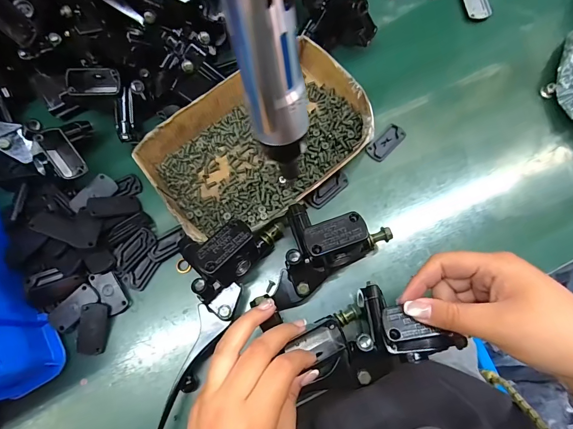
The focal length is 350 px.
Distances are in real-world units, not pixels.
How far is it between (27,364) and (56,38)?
30.7 cm

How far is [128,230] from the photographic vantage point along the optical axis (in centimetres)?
35.7

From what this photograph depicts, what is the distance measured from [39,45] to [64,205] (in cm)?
15.6

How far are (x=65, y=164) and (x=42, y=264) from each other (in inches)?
4.15

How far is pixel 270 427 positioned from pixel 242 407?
2.1 cm

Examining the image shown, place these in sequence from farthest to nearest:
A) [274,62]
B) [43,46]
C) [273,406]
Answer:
[43,46]
[273,406]
[274,62]

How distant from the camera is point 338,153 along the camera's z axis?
0.372 m

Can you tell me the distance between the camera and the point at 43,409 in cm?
32.0

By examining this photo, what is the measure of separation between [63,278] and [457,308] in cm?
35.2

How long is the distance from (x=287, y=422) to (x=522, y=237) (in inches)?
11.57

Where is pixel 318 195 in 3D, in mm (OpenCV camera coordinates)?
(33, -19, 367)

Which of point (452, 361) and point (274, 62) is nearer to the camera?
point (274, 62)

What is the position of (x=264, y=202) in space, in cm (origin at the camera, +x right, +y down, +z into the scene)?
(-2.3, -1.2, 36.3)

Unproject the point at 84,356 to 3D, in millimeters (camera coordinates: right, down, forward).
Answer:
(-197, 139, 330)

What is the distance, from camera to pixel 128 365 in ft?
1.082

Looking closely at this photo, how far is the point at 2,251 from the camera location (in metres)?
0.337

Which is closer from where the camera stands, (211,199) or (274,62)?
(274,62)

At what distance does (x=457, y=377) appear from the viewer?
36.5cm

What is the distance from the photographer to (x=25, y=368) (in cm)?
29.0

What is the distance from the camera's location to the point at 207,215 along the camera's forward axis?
0.359 metres

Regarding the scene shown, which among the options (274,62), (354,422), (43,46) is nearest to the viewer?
(274,62)

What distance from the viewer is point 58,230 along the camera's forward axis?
0.339 metres
